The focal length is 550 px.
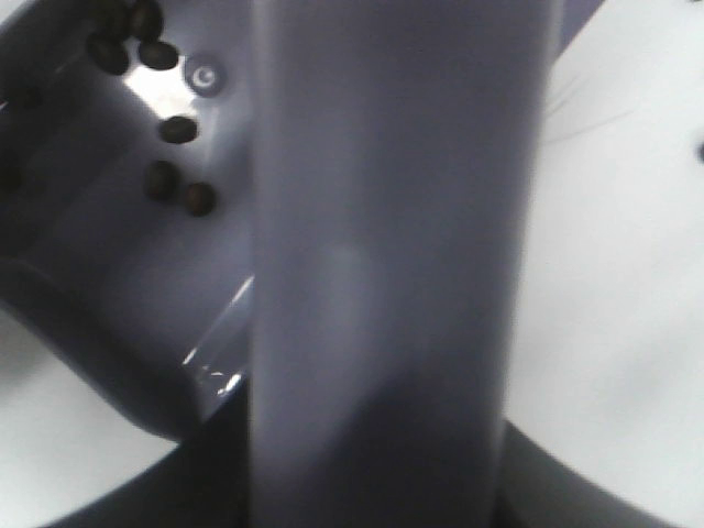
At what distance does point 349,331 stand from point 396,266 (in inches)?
0.41

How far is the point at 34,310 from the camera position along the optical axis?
0.463 ft

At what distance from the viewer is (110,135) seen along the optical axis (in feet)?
0.455

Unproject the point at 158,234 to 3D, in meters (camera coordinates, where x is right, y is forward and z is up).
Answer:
(-0.051, 0.144, 0.003)

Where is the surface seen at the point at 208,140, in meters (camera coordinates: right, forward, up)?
(-0.037, 0.141, 0.027)

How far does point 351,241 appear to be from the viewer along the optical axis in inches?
2.69

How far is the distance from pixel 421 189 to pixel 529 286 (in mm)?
108

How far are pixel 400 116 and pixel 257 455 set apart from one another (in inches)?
1.96

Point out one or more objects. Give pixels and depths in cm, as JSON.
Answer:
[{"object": "handle", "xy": [385, 265], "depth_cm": 6.8}]

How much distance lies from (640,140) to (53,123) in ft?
0.519

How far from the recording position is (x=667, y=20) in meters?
0.154

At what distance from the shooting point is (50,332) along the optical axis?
0.143m

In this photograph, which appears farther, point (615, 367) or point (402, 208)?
point (615, 367)

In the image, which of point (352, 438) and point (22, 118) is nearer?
point (352, 438)

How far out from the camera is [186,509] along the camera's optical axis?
0.062 meters

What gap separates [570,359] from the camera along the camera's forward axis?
0.171m

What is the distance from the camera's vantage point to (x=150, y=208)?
143 mm

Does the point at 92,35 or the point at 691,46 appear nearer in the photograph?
the point at 92,35
